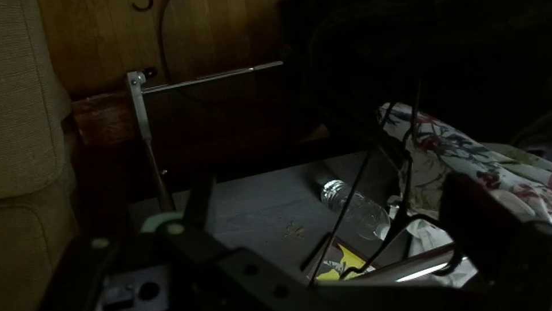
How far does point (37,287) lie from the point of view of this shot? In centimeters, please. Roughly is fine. 72 cm.
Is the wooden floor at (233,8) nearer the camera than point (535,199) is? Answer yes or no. No.
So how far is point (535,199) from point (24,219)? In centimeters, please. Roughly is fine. 76 cm.
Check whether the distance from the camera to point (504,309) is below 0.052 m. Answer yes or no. No.
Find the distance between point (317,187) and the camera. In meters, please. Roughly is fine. 0.87 m.
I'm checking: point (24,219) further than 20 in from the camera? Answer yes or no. Yes.
